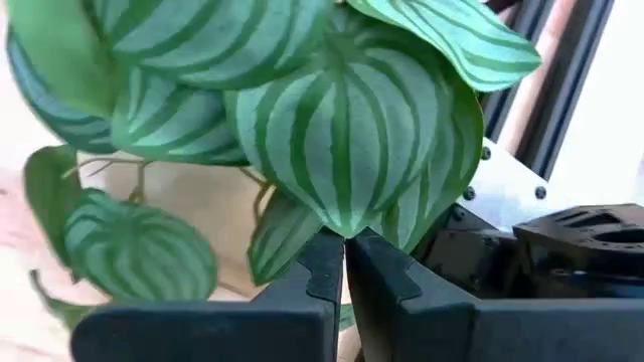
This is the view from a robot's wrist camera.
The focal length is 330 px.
Prompt: How far from the spot at 443,228 is the spot at 507,197? I need it in cm. Digits only.
Response: 6.9

Prompt: How far from the spot at 400,294 is the spot at 338,190? I need it in cm. Digits only.
Response: 3.5

Prompt: How far from the spot at 627,146 is the spot at 385,242? I need it in cm. Digits only.
Response: 32.6

Prompt: Determine whether the spot at 400,294 is positioned at a distance of less than 20 centimetres from the camera.
Response: Yes

